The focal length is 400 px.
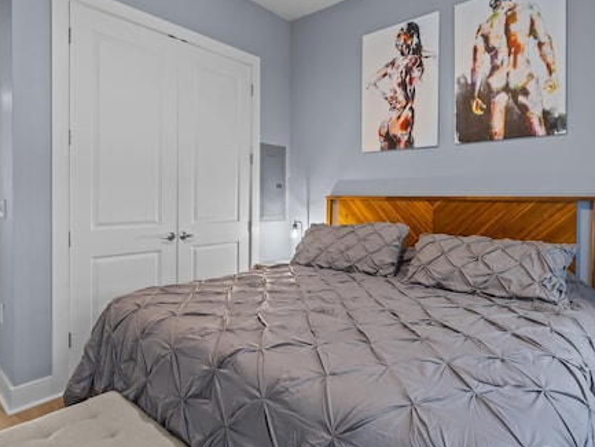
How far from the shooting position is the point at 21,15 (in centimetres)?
220

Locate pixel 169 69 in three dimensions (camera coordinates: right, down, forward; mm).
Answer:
(-950, -1150, 2922)

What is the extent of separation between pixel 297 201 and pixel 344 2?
1.88 meters

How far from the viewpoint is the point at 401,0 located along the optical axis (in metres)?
3.11

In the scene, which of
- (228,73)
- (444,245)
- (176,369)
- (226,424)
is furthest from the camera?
(228,73)

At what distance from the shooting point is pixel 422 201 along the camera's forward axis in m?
2.98

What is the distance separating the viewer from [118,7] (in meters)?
2.60

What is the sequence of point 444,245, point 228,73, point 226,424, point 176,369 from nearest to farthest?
point 226,424 < point 176,369 < point 444,245 < point 228,73

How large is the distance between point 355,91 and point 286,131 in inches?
32.9

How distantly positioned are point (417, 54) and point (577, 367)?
2482 millimetres

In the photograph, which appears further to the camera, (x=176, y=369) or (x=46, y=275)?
(x=46, y=275)

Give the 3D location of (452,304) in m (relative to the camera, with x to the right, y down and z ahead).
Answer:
(0.71, 0.37, 1.83)

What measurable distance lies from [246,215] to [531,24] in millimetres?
2549

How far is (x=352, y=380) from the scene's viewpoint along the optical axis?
1.07m

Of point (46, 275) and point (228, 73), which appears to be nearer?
point (46, 275)

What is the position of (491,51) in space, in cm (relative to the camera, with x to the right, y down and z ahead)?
(131, -116, 262)

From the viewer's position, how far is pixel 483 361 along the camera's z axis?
3.92ft

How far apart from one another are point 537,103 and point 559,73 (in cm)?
20

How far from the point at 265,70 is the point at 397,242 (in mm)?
2143

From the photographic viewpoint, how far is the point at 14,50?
2.19 metres

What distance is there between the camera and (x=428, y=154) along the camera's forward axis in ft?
9.87

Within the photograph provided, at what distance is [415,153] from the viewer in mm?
3079

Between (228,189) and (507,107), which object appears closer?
(507,107)
